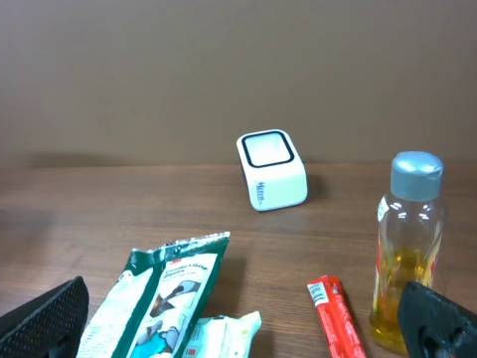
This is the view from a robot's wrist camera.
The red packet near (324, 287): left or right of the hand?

right

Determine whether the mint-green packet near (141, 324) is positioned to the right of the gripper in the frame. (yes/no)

no

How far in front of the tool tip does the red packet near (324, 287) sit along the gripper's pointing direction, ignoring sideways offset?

Estimated 0.176 metres.

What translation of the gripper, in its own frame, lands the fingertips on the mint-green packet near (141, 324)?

It's 0.094 metres left, 0.172 metres down and 0.138 metres forward in the gripper's frame.

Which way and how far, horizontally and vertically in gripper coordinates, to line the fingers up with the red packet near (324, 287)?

Aligning the claw with the red packet near (324, 287) in the gripper's own frame takes 0.080 metres right and 0.162 metres down.

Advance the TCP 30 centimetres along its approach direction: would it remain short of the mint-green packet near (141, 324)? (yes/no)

no

